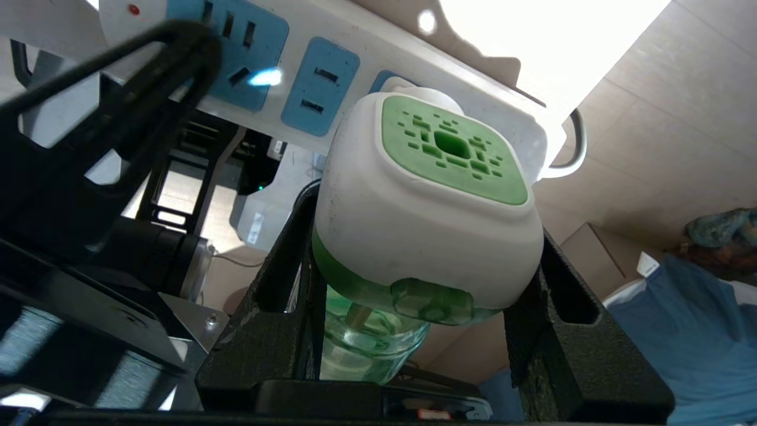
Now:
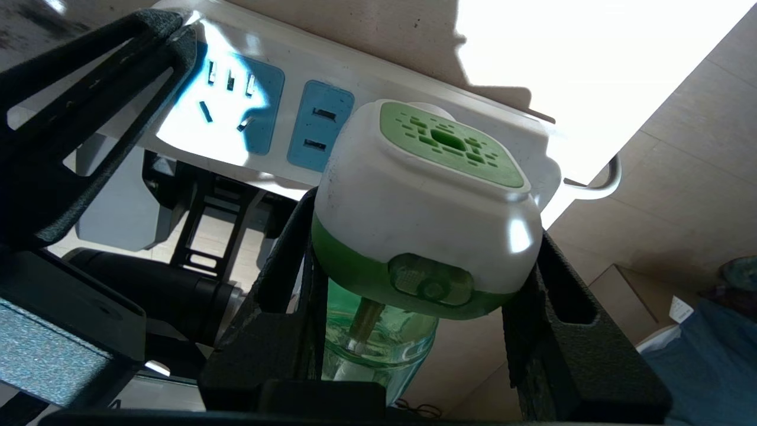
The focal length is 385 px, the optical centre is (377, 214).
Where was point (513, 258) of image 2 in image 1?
moved
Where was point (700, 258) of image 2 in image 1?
[668, 216]
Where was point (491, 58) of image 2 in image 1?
out of view
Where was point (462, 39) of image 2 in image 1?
out of view
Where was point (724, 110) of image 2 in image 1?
[703, 67]
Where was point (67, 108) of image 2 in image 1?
moved
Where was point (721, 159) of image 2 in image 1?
[695, 118]
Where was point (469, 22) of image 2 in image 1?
out of view
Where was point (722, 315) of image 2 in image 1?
[685, 269]
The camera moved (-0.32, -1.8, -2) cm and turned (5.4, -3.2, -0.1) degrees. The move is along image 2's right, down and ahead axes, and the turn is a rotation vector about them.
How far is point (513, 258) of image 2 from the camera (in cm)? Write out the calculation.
In image 1: it moved, so can't triangulate
Estimated depth ≈ 8.7 cm
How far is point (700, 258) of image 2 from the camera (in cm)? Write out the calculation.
In image 1: (668, 216)
Lens distortion: small
Corrected for the turn = (668, 216) rotated by (-5.4, 3.2, 0.1) degrees = (705, 254)
Disparity in x = 705 − 700 = 5 px, too small to triangulate
Estimated depth ≈ 136.2 cm
